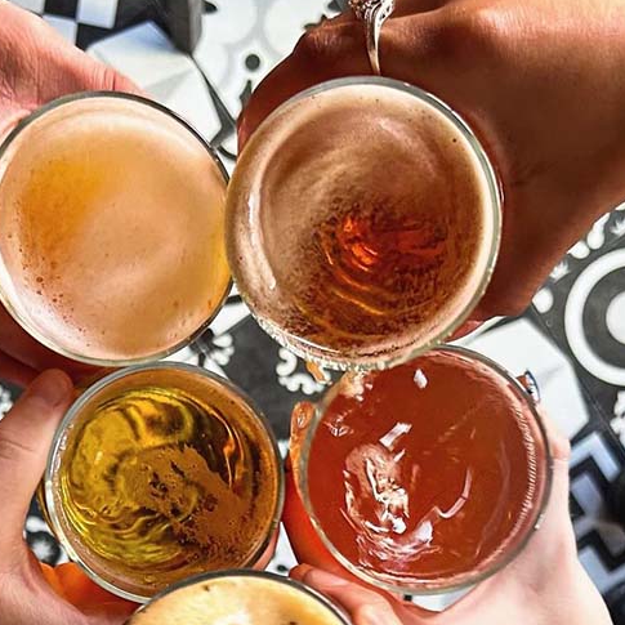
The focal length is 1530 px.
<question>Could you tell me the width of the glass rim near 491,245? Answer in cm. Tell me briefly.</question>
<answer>Roughly 8.5 centimeters.</answer>
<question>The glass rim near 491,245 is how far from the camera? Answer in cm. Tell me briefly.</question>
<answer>Somewhere near 44.7 centimeters.</answer>
